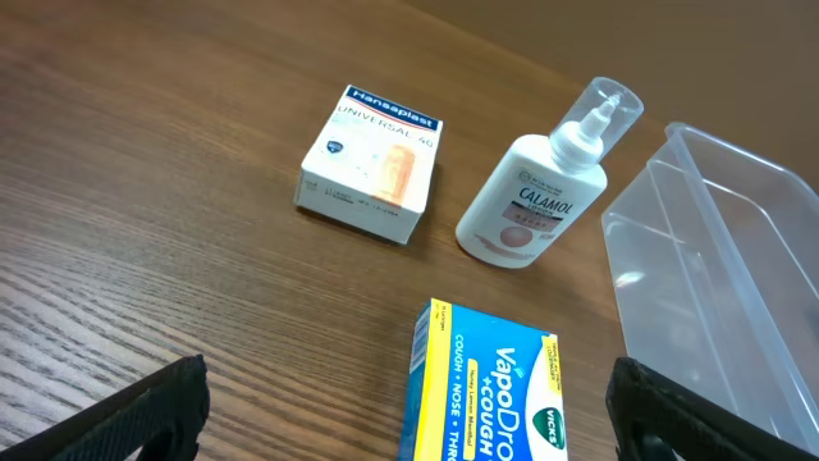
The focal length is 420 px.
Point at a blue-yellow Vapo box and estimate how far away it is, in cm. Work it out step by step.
Pixel: (484, 384)
Edges: (408, 379), (561, 379)
Size in the image = 561 - 408 = 153 px
Physical size ≈ 8.2 cm
Distance from the camera = focal length × physical size / size in the image = 420 × 8.2 / 153 = 22.5 cm
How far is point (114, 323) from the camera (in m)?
0.198
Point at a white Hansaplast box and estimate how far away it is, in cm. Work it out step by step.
Pixel: (367, 161)
Edges: (315, 142), (429, 184)
Size in the image = √((429 - 315)² + (184 - 142)²) = 121 px
Physical size ≈ 7.8 cm
Distance from the camera = focal length × physical size / size in the image = 420 × 7.8 / 121 = 27.1 cm
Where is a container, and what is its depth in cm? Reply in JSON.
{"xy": [712, 219], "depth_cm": 24.9}
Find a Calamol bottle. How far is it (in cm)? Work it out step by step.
Pixel: (544, 185)
Edges: (471, 254), (633, 92)
Size in the image = √((633 - 471)² + (254 - 92)²) = 229 px
Physical size ≈ 14.2 cm
Distance from the camera = focal length × physical size / size in the image = 420 × 14.2 / 229 = 26.0 cm
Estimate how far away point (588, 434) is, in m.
0.243
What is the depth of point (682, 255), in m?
0.268
